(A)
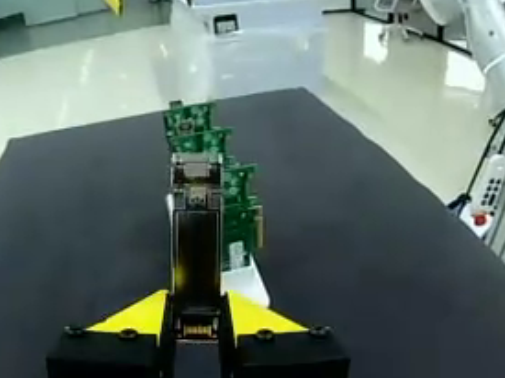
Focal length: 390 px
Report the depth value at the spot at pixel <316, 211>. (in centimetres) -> 51.2
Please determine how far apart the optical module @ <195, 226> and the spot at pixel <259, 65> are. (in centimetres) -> 258.4
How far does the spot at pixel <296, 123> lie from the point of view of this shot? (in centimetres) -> 73.7
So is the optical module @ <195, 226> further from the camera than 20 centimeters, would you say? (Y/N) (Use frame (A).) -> N
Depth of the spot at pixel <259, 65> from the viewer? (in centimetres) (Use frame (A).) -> 255.2
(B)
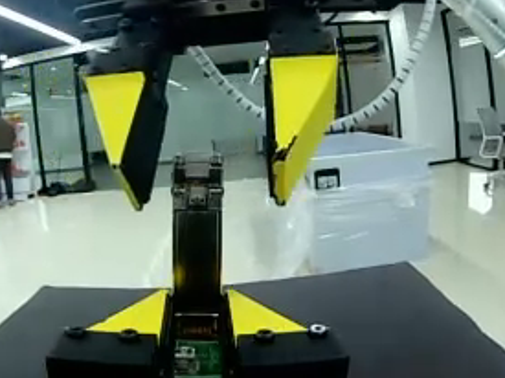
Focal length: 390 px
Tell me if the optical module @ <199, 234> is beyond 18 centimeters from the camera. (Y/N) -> N
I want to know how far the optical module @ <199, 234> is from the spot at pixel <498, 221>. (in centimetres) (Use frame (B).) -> 367.9
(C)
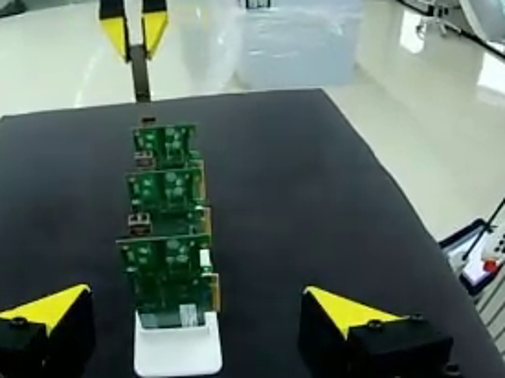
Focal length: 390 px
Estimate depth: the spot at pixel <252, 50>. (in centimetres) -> 236.9
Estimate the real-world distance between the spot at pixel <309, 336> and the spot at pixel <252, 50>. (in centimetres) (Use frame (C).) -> 244.3
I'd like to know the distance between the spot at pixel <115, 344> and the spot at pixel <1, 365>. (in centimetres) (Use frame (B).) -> 47.4
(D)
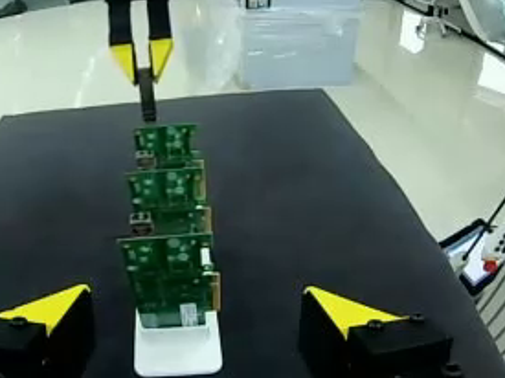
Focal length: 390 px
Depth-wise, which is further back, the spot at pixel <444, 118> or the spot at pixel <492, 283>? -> spot at pixel <444, 118>
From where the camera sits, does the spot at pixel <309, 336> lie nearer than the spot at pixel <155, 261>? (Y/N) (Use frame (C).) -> Y
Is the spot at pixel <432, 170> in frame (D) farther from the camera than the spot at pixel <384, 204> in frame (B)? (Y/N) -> N
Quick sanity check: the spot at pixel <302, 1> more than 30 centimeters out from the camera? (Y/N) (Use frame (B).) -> N
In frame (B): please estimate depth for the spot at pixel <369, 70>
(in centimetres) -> 545.1
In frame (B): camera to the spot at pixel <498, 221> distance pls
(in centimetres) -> 300.2
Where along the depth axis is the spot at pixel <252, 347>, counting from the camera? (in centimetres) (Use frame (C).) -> 35.0
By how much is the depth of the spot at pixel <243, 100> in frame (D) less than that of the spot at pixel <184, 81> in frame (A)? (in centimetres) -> 229.4
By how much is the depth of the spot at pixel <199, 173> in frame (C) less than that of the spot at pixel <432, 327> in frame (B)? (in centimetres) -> 13.0
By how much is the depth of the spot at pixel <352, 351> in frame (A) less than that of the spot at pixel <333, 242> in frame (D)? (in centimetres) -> 13.0
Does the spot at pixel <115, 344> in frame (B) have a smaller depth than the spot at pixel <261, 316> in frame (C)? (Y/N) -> Y
